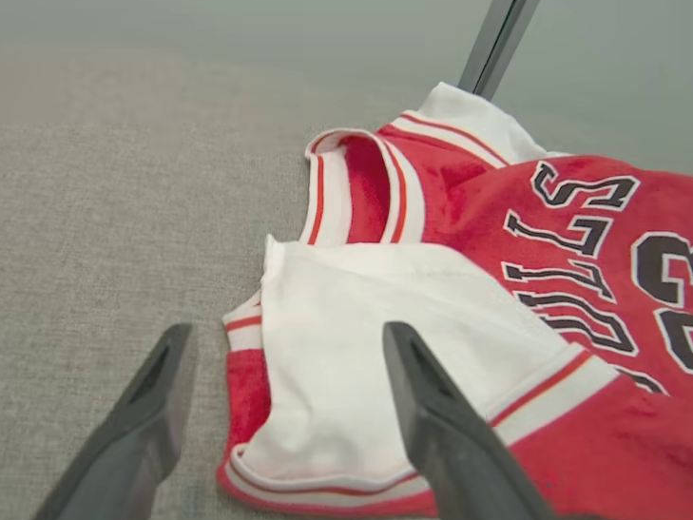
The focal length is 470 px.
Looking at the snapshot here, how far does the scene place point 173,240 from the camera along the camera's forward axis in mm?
213

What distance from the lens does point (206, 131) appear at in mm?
292

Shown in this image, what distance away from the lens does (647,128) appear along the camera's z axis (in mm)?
837

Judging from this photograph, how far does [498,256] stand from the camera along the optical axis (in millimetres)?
251

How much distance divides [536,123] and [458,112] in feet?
0.504

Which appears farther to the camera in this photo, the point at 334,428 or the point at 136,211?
the point at 136,211

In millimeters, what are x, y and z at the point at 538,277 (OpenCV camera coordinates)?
(98, 9, 246)

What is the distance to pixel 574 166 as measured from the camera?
0.963 feet

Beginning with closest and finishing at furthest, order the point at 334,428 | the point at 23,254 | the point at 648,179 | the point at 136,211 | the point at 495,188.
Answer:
the point at 334,428
the point at 23,254
the point at 136,211
the point at 495,188
the point at 648,179

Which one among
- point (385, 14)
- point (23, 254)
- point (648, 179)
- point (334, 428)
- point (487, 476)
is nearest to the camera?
point (487, 476)

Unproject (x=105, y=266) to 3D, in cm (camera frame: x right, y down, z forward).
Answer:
(-10.4, 0.3, 19.2)

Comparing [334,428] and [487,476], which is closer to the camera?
[487,476]

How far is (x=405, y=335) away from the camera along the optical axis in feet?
0.326

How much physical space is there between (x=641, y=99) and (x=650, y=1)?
15.2 cm

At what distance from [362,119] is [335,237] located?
0.152 m

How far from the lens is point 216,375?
0.168m

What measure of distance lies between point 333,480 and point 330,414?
19 mm

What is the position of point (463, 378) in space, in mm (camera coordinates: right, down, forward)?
(42, 43, 167)

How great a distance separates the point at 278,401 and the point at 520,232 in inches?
7.19

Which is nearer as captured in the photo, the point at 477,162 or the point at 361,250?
the point at 361,250

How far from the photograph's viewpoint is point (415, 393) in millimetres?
83

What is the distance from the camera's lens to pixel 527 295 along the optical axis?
0.235 meters

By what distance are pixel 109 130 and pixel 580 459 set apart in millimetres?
290
